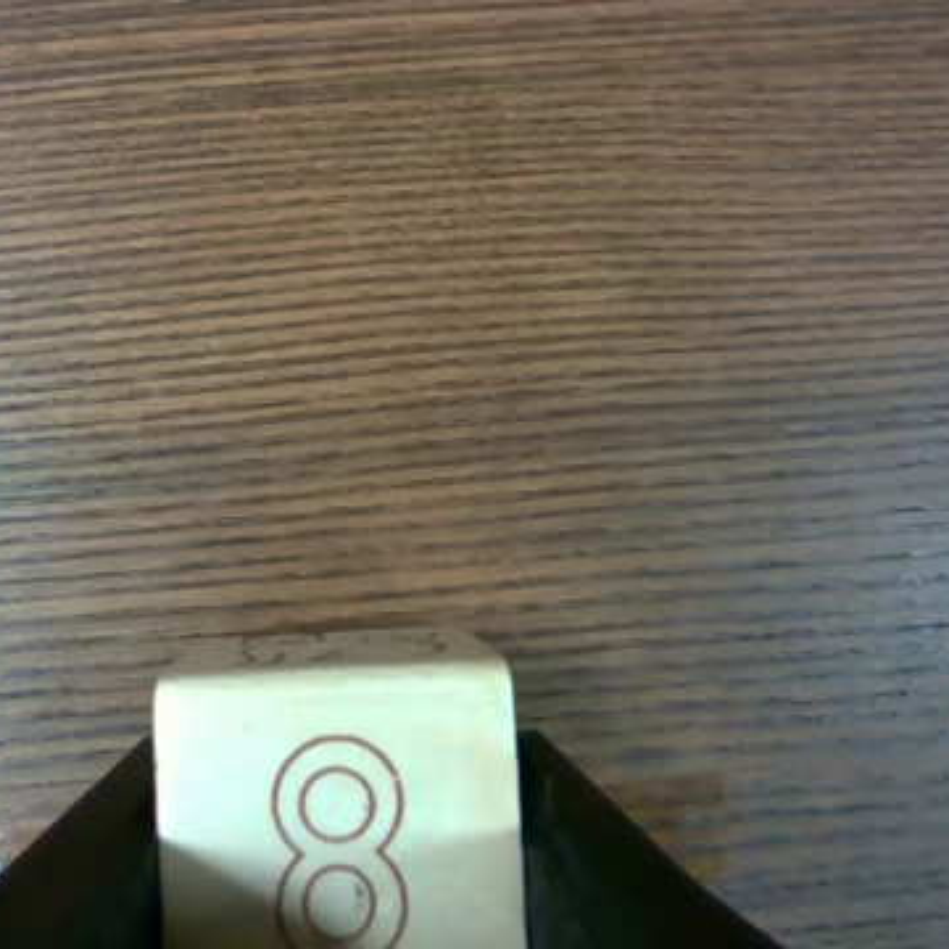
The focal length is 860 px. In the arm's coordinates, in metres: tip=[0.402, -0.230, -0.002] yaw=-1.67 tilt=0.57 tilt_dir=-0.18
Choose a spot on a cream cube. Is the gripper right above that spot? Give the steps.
Cream cube: pixel (336, 789)
Spot straight below the gripper: (341, 779)
Gap right in the image ≈ -0.002 m
Gap up in the image ≈ 0.004 m
Image right, in the arm's axes = (cos(yaw), sin(yaw)) = (cos(-1.67), sin(-1.67)) = (-0.099, -0.995)
Image up, in the arm's axes = (-sin(yaw), cos(yaw)) = (0.995, -0.099)
Move = gap right · image right + gap up · image up = -0.002 · (-0.099, -0.995) + 0.004 · (0.995, -0.099) = (0.004, 0.002) m
New position = tip + move = (0.402, -0.230) + (0.004, 0.002) = (0.406, -0.228) m
Distance to move = √(0.004² + 0.002²) = 0.004 m
Lined up (within 0.02 m)? 0.004 < 0.02, so yes
